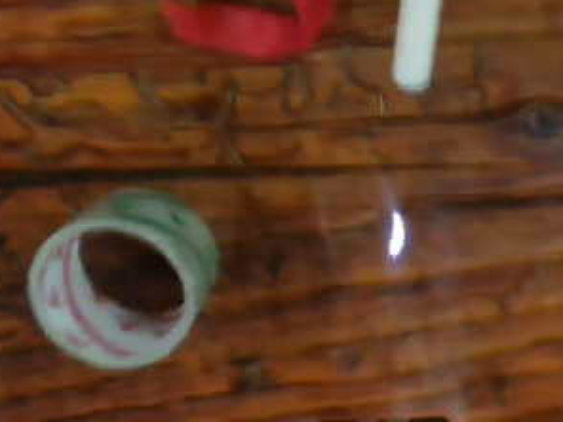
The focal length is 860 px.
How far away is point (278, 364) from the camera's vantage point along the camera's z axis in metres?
0.54

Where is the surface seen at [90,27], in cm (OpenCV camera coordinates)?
(-10.4, -10.1, 49.4)

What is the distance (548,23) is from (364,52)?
0.10 meters

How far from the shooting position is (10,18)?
498mm

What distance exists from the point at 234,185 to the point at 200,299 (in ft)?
0.23

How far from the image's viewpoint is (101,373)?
1.826 feet

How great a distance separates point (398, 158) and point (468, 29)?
0.08 meters

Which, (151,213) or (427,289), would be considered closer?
(151,213)

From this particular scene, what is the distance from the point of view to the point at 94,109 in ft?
1.66

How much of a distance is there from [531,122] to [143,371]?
283 mm

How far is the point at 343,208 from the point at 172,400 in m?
0.17

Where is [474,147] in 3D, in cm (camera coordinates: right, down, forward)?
(11.1, -3.7, 48.6)

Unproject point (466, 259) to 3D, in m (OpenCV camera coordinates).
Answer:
(0.111, 0.029, 0.506)

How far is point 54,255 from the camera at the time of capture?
1.573 feet

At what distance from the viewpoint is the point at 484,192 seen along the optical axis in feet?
1.62

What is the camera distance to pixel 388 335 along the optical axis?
20.75 inches

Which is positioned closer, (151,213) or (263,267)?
(151,213)

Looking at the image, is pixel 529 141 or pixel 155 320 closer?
pixel 529 141

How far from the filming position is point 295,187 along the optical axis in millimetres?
506

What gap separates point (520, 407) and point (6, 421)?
0.33 metres

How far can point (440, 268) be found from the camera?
0.51 metres
